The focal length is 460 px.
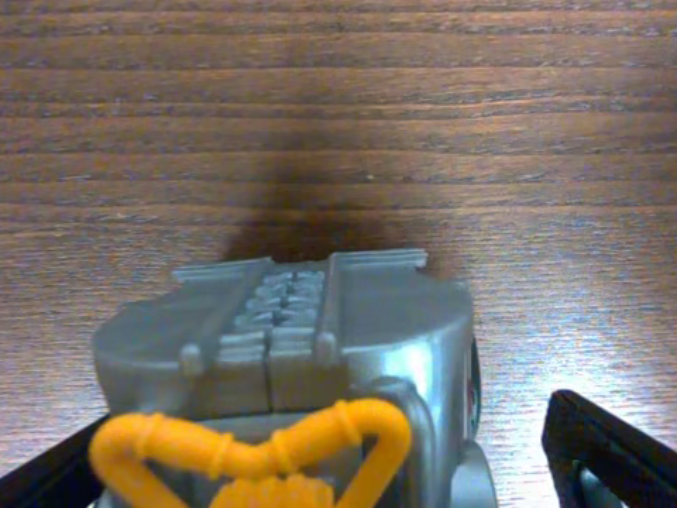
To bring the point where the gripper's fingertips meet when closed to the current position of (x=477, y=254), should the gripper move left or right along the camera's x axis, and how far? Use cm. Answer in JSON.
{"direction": "right", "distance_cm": 3.1}

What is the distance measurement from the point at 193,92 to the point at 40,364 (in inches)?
3.21

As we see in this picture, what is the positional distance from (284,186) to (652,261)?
95 mm

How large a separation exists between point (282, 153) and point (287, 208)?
0.01m

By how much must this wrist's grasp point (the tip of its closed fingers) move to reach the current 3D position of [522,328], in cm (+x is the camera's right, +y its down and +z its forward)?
(4.4, -1.5, 2.2)

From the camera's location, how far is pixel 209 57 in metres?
0.11

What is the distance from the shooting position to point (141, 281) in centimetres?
11.8

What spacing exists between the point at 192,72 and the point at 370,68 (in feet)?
0.14

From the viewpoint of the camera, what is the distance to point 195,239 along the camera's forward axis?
0.377ft

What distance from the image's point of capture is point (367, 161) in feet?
0.36

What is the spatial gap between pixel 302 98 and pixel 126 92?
0.04 metres

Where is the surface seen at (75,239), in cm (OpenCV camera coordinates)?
(-6.5, -0.4, 11.6)

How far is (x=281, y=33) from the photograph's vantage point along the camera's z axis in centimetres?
10.5

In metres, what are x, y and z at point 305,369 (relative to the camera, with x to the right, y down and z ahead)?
(-0.004, 0.014, 0.057)

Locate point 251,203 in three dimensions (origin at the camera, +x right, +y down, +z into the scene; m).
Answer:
(-0.021, -0.012, 0.113)

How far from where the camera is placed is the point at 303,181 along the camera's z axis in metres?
0.11

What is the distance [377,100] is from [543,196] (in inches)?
1.85

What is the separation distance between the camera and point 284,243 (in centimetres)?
11.4

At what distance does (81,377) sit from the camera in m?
0.12

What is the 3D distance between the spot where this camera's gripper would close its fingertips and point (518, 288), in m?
0.05

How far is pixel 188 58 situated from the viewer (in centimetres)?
10.7

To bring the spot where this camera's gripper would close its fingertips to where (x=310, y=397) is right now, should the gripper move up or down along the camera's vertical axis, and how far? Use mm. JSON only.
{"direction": "up", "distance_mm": 16}
